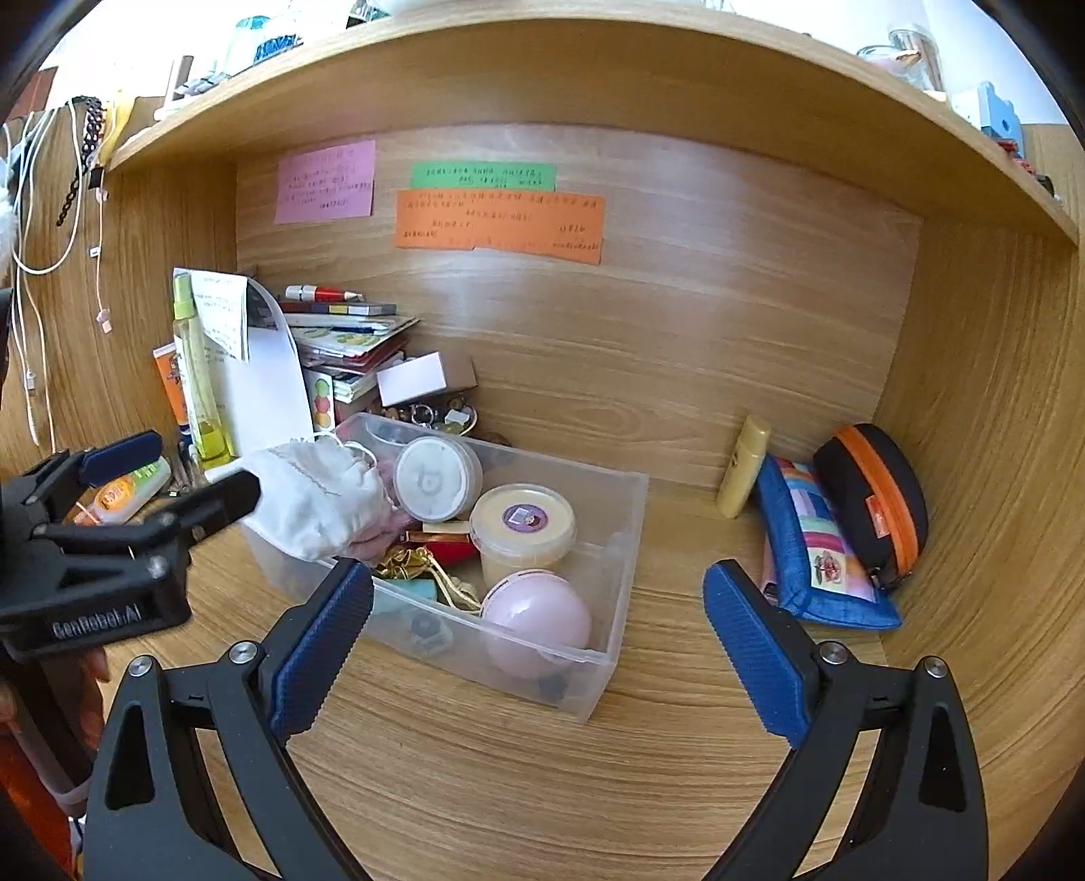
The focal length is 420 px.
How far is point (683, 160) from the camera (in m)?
0.28
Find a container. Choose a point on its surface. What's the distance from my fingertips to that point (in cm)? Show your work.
Where the fingertips would meet: pixel (540, 565), depth: about 12.9 cm
Container: pixel (521, 524), depth: about 26.0 cm
Ahead = object depth - fingertip depth = 26.0 - 12.9 = 13.1 cm
Right of the fingertips: about -1.0 cm
Down from the fingertips: about 1.0 cm
Straight-line distance = sqrt(ahead^2 + right^2 + down^2) = sqrt(13.1^2 + (-1.0)^2 + 1.0^2) = 13.2 cm
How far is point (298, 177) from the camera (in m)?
0.35
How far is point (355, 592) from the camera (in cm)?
9.2
